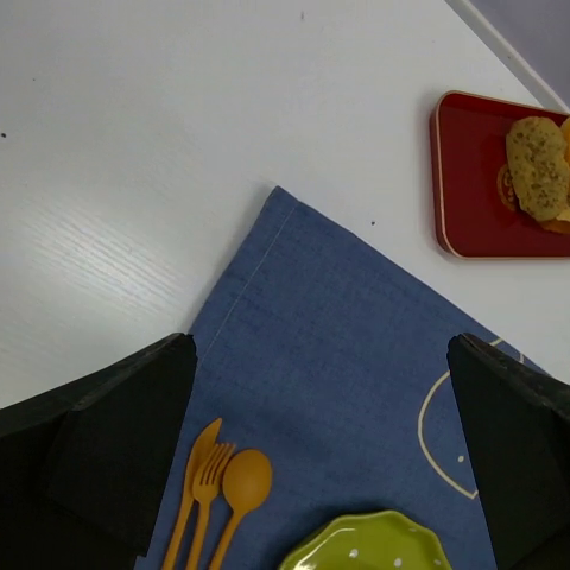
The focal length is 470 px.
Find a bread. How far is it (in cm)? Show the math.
Location: (534, 143)
Edge pixels: (530, 116), (547, 218)
Apparent size = √((547 − 530)² + (218 − 116)²) = 103 px
Physical size ≈ 10.4 cm
Depth = focal length × physical size / apparent size = 470 × 10.4 / 103 = 47.5 cm
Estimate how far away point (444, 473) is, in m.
0.435
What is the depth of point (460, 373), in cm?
14.2
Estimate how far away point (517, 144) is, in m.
0.478
